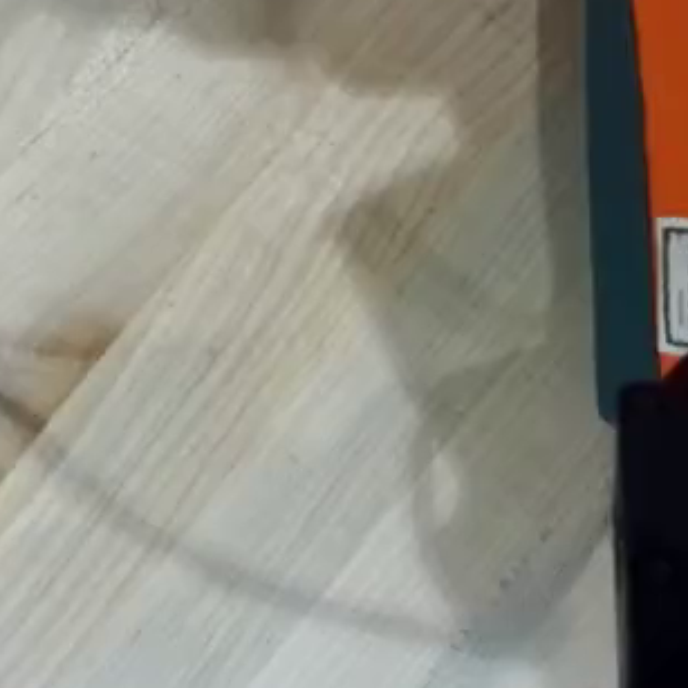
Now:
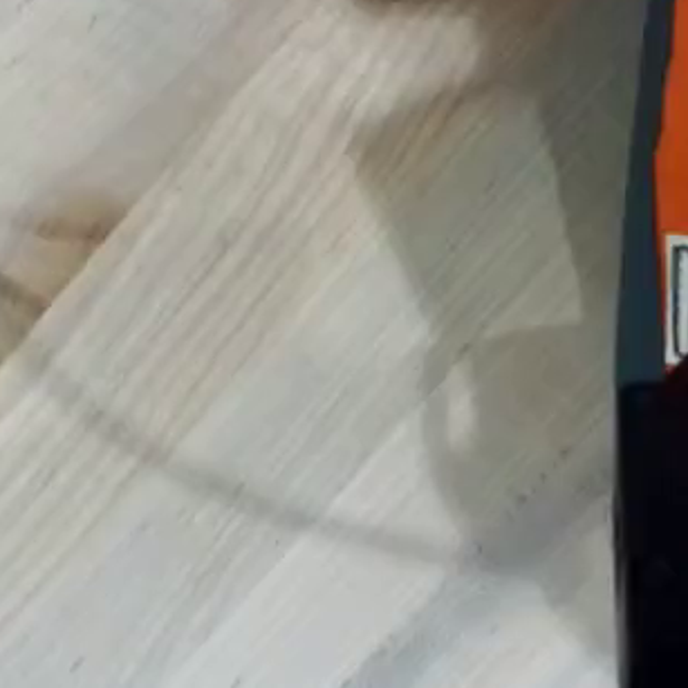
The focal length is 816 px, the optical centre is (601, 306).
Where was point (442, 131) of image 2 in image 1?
[416, 237]
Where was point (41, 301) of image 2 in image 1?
[39, 419]
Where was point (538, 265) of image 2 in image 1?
[512, 356]
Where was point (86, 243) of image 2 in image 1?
[83, 361]
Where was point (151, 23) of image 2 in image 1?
[145, 157]
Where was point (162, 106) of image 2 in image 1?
[155, 230]
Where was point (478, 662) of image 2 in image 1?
out of view
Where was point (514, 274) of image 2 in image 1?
[489, 366]
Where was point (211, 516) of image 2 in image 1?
[205, 617]
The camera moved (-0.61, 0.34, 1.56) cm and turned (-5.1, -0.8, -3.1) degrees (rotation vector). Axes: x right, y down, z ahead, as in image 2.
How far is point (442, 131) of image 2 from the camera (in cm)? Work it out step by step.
Match in image 1: (416, 237)
Lens distortion: small
Without the rotation = (416, 237) rotated by (5.1, 0.8, 3.1) degrees = (432, 154)
Parallax in y = 154 - 131 = 23 px
Pixels from centre = 154 - 306 = -152 px
Depth = (focal length * move down - pixels from centre * move ahead) / parallax = (816 * 0.34 - (-152) * 1.56) / 23 = (277.44 - (-237.12)) / 23 = 514.56 / 23 = 22.4 cm
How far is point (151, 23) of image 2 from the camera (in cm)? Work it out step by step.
Match in image 1: (145, 157)
Lens distortion: small
Without the rotation = (145, 157) rotated by (5.1, 0.8, 3.1) degrees = (161, 57)
Parallax in y = 57 - 23 = 34 px
Pixels from centre = 57 - 306 = -249 px
Depth = (focal length * move down - pixels from centre * move ahead) / parallax = (816 * 0.34 - (-249) * 1.56) / 34 = (277.44 - (-388.44)) / 34 = 665.88 / 34 = 19.6 cm
